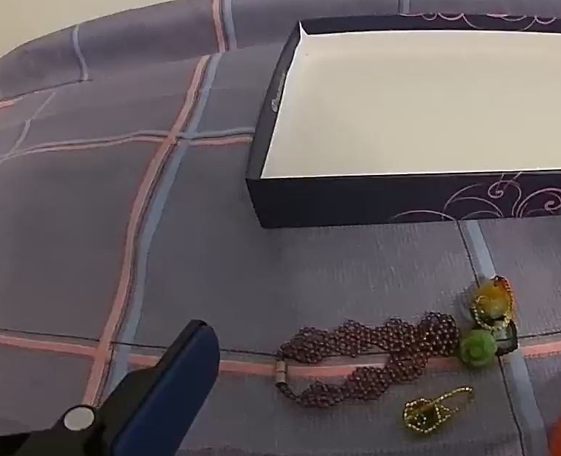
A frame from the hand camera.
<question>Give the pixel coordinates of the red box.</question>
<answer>I can't answer that: there isn't a red box in the photo.</answer>
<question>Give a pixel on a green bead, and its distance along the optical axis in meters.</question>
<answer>(477, 348), 0.149 m</answer>
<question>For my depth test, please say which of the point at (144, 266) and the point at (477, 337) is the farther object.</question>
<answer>The point at (144, 266) is further.</answer>
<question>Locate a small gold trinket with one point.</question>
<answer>(433, 410)</answer>
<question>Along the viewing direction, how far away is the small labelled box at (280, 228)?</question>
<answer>I don't see a small labelled box.</answer>
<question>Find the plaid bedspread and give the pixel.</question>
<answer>(29, 235)</answer>
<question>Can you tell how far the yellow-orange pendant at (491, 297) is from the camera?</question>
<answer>0.159 m or so.</answer>
